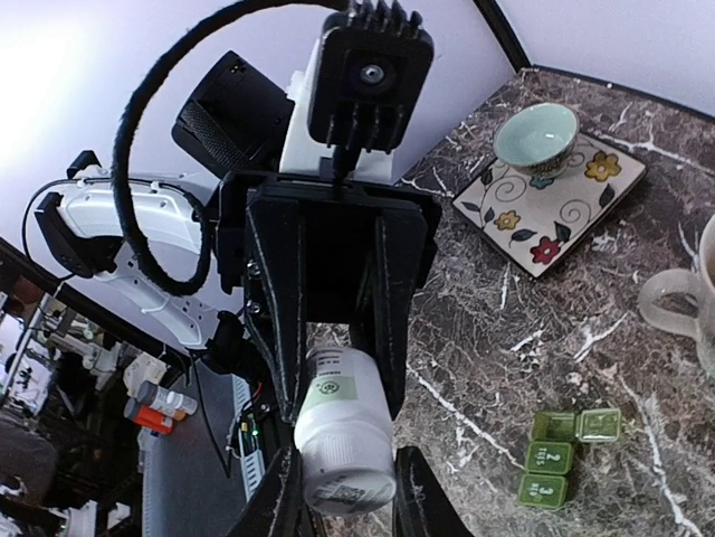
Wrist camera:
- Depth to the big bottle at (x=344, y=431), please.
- approx. 0.092 metres
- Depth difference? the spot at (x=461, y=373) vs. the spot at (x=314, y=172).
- approx. 0.233 metres
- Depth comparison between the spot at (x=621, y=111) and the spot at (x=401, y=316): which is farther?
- the spot at (x=621, y=111)
